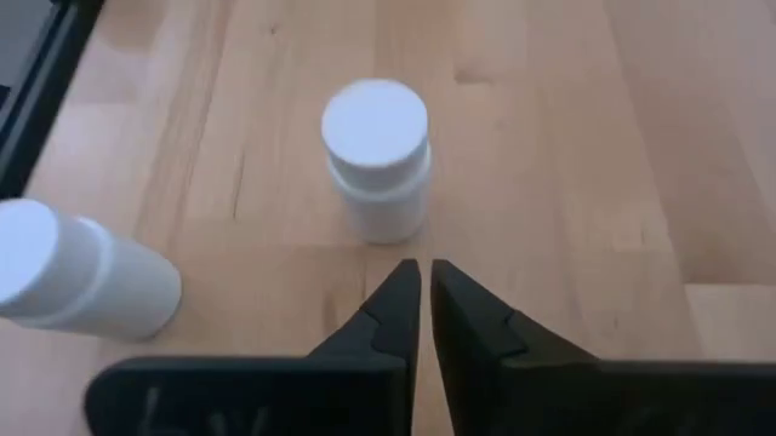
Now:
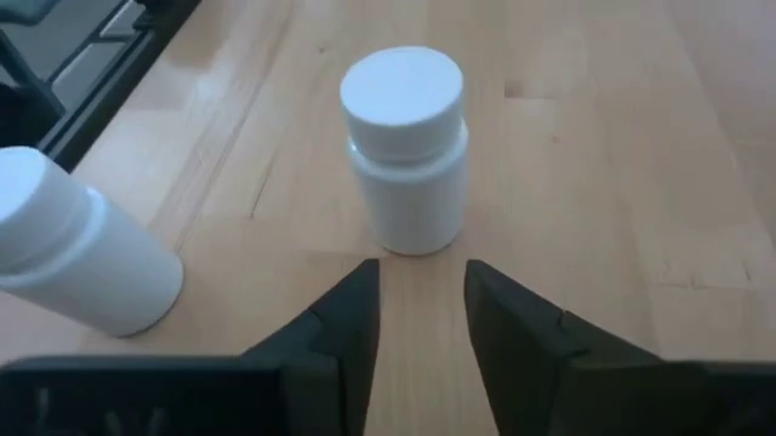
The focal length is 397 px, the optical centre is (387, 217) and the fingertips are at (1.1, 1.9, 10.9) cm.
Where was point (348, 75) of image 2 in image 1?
[328, 113]
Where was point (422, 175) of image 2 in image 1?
[396, 195]
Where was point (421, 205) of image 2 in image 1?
[395, 214]
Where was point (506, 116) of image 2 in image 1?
[456, 101]
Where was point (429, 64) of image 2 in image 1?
[397, 101]
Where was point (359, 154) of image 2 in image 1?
[342, 180]
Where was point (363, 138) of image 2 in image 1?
[345, 172]
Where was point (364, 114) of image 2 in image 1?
[346, 155]
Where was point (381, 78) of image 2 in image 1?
[357, 116]
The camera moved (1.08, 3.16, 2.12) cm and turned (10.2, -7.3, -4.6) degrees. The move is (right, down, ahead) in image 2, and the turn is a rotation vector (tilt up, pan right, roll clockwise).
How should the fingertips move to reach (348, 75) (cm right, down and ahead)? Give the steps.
Same point in image 1: (328, 113)
Lens distortion: small
Without the rotation = (328, 113) rotated by (-10.2, 7.3, 4.6) degrees = (385, 184)
Disparity in y = 184 - 75 = 109 px
Pixels from centre = 184 - 217 = -33 px
Depth = (focal length × move down - pixels from centre × move ahead) / disparity = (397 × 3.16 - (-33) × 2.12) / 109 = (1254.52 - (-69.96)) / 109 = 1324.48 / 109 = 12.2 cm
Right of the camera = (x - centre x) × depth / focal length = (348 - 387) × 12.2 / 397 = -1.2 cm
Down from the camera = (y - centre y) × depth / focal length = (75 - 217) × 12.2 / 397 = -4.4 cm
From the fingertips = (right, down, depth) - fingertips = (-1.2, -4.4, 12.2) - (1.1, 1.9, 10.9) = (-2.3, -6.3, 1.3) cm
Is that point where the fingertips would close? no
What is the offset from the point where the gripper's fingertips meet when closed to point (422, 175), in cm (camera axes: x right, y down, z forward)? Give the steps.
Same point in image 1: (396, 195)
Lens distortion: small
Without the rotation = (396, 195) rotated by (-10.2, 7.3, 4.6) degrees = (446, 269)
Disparity in y = 269 - 175 = 94 px
Pixels from centre = 269 - 217 = 52 px
Depth = (focal length × move down - pixels from centre × move ahead) / disparity = (397 × 3.16 - 52 × 2.12) / 94 = (1254.52 - 110.24) / 94 = 1144.28 / 94 = 12.2 cm
Right of the camera = (x - centre x) × depth / focal length = (422 - 387) × 12.2 / 397 = 1.1 cm
Down from the camera = (y - centre y) × depth / focal length = (175 - 217) × 12.2 / 397 = -1.3 cm
From the fingertips = (right, down, depth) - fingertips = (1.1, -1.3, 12.2) - (1.1, 1.9, 10.9) = (0.0, -3.2, 1.3) cm
Is that point where the fingertips would close? no
